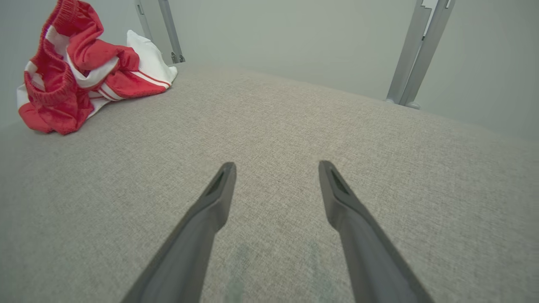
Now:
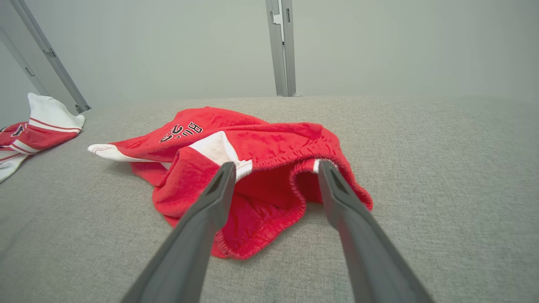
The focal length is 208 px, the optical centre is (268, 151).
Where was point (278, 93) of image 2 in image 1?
[388, 97]
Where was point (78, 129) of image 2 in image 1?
[167, 84]
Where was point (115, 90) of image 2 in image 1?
[209, 47]
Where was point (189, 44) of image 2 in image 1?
[302, 11]
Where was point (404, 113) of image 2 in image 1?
out of view
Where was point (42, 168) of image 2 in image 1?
[120, 122]
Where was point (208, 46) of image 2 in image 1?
[324, 18]
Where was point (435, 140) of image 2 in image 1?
out of view
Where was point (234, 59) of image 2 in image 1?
[351, 41]
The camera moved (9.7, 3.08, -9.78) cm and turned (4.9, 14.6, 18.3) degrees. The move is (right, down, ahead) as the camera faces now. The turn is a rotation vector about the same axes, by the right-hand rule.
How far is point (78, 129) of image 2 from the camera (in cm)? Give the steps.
Same point in image 1: (167, 84)
Lens distortion: too large to triangulate
Depth ~ 40.3 cm
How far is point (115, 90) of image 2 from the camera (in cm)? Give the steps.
Same point in image 1: (209, 47)
Lens distortion: small
Corrected for the turn = (209, 47) rotated by (-4.9, -14.6, -18.3) degrees = (119, 91)
Shift in x = 119 - 115 = 4 px, too small to triangulate
Depth ~ 91.4 cm
